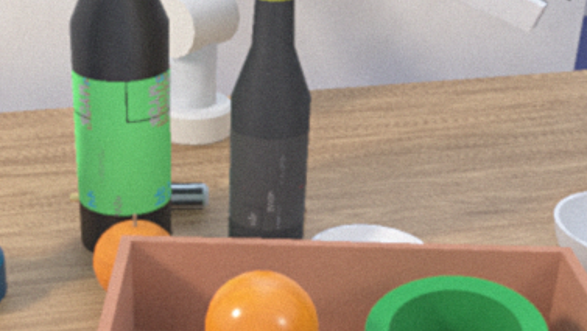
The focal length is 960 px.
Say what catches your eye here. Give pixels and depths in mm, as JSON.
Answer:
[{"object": "bottle", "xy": [270, 120], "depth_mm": 695}]

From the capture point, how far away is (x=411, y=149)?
991 millimetres

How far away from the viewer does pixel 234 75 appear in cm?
118.7

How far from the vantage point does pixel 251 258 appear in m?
0.64

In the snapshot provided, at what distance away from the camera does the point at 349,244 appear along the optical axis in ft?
2.12

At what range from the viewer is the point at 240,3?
1.15 metres

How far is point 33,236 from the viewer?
78.5 centimetres

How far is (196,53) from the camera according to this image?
3.118 ft

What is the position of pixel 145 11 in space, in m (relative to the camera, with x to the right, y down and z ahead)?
(-0.108, -0.112, 0.692)

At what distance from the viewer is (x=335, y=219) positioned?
0.84 meters
